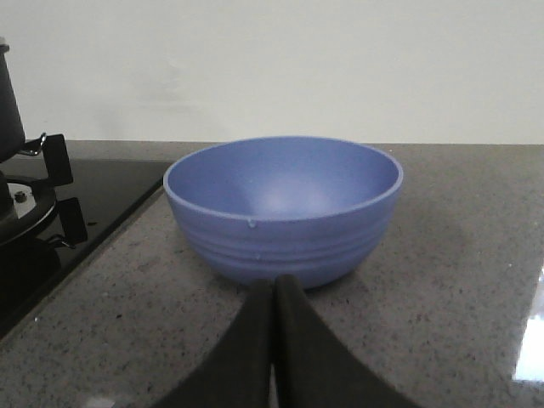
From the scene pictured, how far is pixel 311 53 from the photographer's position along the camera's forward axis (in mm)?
512

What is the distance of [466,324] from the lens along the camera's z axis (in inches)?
9.18

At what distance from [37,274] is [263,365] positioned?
26.1 centimetres

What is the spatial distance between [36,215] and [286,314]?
33.2 centimetres

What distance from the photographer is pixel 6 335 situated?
0.24 meters

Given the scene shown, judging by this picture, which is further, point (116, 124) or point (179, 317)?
point (116, 124)

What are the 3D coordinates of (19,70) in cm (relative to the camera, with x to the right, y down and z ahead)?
(-34.6, -16.8, 56.9)

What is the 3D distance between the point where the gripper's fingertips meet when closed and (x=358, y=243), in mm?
118

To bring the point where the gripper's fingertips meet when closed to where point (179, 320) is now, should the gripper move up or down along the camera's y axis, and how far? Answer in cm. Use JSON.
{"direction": "down", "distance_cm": 4.1}

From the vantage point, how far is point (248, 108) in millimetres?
552

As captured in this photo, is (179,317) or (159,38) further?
(159,38)

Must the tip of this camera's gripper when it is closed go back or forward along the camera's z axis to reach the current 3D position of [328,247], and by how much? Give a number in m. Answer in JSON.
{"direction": "forward", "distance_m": 0.102}

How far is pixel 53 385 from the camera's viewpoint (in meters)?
0.20

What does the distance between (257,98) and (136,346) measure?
38.5cm

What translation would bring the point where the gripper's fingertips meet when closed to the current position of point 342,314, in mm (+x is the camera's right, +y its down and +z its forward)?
(38, 37, 126)

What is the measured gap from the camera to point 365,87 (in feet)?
1.71

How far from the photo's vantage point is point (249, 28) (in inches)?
20.06

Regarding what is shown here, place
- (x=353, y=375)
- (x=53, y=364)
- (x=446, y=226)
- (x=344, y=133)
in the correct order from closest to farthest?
(x=353, y=375) < (x=53, y=364) < (x=446, y=226) < (x=344, y=133)

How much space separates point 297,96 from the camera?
0.54m

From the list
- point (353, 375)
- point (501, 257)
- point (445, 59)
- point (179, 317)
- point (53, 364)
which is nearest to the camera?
point (353, 375)

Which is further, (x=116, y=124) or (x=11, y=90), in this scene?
(x=116, y=124)

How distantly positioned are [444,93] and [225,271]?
40.2cm

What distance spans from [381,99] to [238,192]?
0.28 meters

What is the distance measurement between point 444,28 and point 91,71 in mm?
446

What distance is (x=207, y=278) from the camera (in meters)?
0.28

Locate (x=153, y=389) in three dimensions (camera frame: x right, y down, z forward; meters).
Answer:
(-0.058, 0.092, 0.198)

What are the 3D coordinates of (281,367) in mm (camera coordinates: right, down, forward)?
(1, 37, 91)
